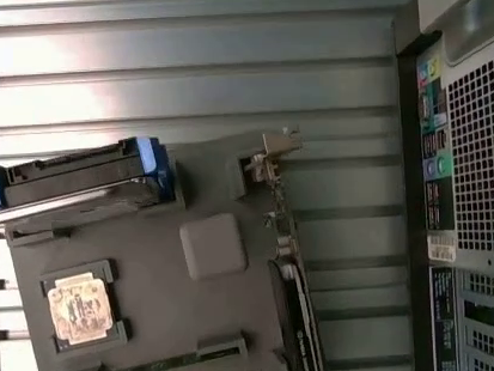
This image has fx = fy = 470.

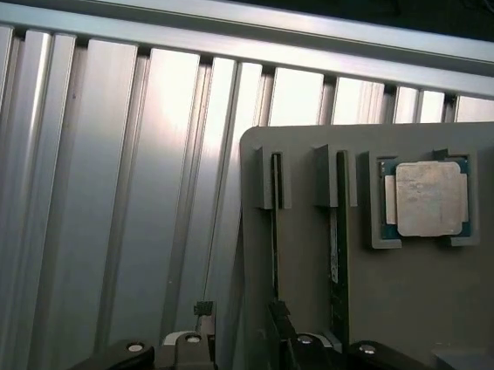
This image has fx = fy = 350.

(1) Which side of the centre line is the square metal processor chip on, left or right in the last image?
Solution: right
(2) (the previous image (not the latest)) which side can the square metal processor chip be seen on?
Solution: left
